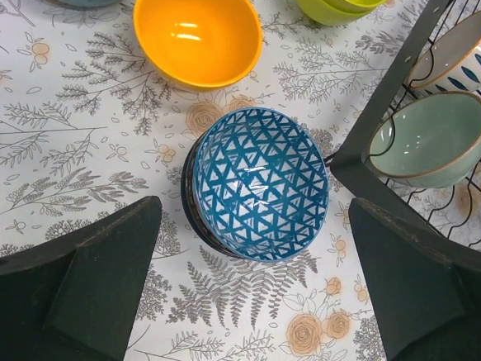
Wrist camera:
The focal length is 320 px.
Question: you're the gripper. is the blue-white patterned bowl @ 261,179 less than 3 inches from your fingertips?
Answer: nope

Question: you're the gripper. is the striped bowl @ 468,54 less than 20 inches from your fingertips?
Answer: yep

